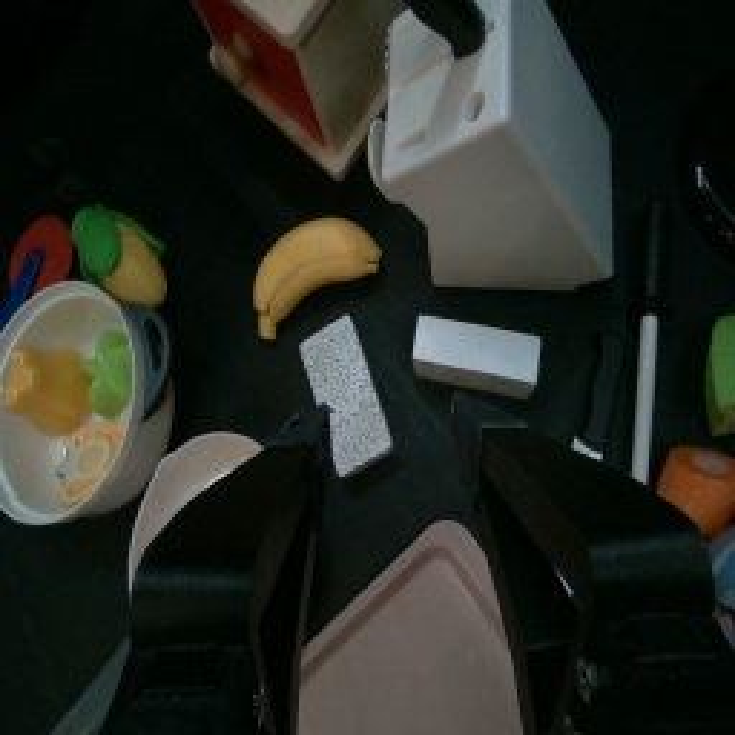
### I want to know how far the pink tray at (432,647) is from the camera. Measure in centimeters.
26.3 centimetres

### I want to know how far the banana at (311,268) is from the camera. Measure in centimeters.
30.2 centimetres

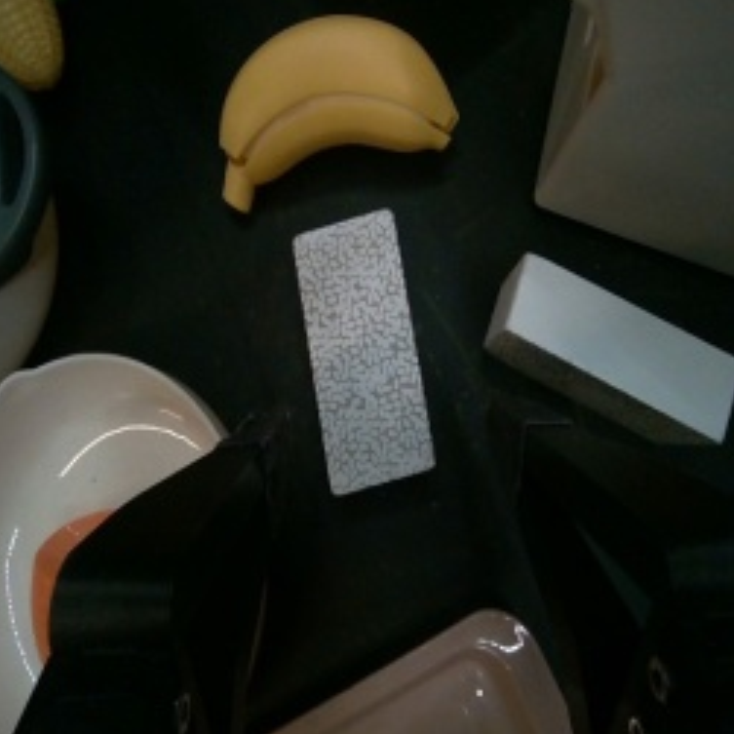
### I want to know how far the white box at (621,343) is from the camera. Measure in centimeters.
14.3 centimetres

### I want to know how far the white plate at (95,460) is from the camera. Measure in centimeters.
17.9 centimetres

